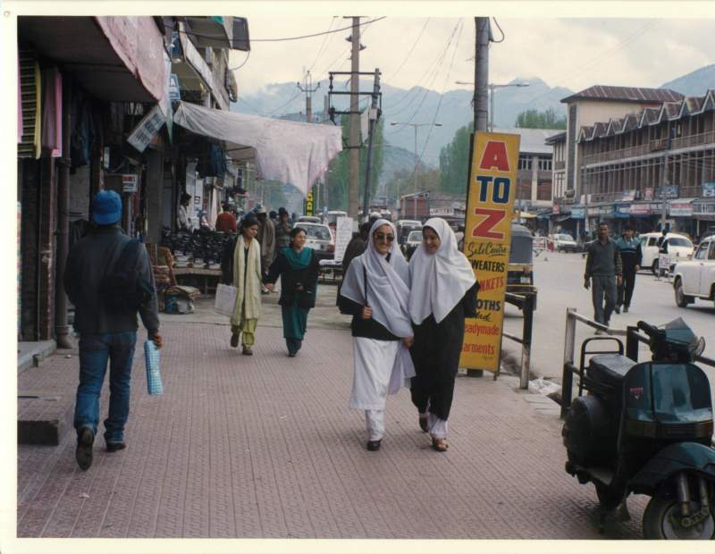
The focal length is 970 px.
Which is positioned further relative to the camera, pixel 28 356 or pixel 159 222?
pixel 159 222

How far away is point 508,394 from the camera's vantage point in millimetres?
10297

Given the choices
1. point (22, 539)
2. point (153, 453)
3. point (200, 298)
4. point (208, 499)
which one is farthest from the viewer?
point (200, 298)

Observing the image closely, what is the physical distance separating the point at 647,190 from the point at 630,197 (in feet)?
9.75

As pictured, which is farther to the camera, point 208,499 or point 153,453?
point 153,453

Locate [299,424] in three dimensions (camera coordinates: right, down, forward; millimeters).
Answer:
(-487, 1250, 8211)

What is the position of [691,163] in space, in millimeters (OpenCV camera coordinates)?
(21626, -7382, 62938)

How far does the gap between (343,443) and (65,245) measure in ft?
17.1

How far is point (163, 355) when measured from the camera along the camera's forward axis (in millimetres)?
11883

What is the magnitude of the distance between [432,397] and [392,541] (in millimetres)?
2668

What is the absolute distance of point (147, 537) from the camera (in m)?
5.14

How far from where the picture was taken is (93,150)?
13.4m

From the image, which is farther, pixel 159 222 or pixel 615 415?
pixel 159 222

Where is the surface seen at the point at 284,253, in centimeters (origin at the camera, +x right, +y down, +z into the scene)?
(-92, -30, 1224)

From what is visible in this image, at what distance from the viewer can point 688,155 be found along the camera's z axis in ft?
207

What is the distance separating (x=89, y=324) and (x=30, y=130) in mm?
3288

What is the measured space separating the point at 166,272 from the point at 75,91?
5.11 metres

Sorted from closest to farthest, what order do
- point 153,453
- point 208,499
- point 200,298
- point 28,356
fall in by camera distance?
point 208,499, point 153,453, point 28,356, point 200,298

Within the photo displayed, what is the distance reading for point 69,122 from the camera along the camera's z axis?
36.7 ft

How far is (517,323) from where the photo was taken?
60.3ft

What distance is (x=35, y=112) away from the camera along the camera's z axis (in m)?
9.16

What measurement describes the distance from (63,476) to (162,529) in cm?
131

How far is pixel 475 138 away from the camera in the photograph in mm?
10453
